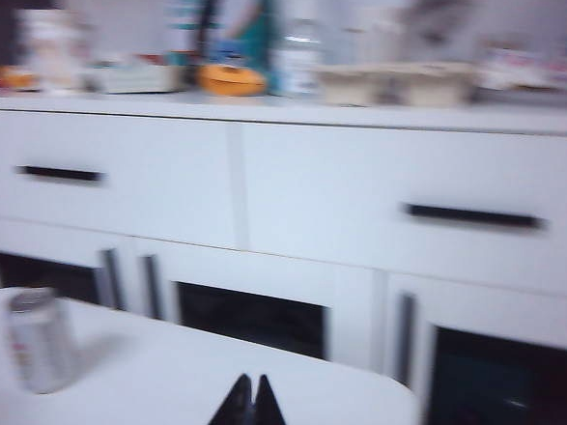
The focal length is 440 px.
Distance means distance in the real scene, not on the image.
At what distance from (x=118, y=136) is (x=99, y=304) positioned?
31.9 centimetres

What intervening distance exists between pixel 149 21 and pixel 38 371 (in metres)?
1.081

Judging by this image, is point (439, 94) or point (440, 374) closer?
point (439, 94)

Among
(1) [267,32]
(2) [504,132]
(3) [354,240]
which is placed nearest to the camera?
(2) [504,132]

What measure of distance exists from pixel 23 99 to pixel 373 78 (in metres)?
0.529

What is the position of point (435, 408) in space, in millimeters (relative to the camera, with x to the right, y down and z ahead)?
(231, 298, 671)

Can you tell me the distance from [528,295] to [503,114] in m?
0.221

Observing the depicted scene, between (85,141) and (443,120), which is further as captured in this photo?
(85,141)

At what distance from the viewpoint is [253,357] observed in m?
0.600

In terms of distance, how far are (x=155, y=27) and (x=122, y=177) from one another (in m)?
0.801

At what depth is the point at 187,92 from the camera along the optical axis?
2.459 ft

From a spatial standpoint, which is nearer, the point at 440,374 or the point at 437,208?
the point at 437,208

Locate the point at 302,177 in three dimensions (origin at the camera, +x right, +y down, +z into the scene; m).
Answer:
(0.025, -0.046, 0.576)

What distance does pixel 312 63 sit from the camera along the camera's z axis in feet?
2.032

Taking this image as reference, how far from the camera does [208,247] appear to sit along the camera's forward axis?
668 mm

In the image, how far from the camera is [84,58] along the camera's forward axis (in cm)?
74.0

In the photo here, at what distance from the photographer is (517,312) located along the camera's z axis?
54.2 cm

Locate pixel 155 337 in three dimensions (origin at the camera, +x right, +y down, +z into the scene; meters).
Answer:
(-0.185, 0.182, 0.645)

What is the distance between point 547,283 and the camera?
1.700 feet

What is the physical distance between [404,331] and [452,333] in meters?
0.064

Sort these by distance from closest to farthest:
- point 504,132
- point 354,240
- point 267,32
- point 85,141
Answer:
1. point 504,132
2. point 354,240
3. point 85,141
4. point 267,32

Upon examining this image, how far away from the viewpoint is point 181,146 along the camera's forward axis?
0.620 m

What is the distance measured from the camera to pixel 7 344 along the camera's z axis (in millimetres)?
635
